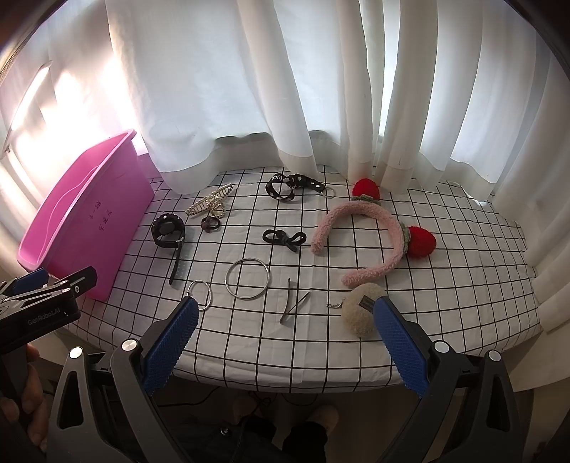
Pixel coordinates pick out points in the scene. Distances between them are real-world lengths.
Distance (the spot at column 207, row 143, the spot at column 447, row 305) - 22.2 inches
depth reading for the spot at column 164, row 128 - 13.1 inches
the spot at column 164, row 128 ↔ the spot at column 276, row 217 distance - 11.4 inches
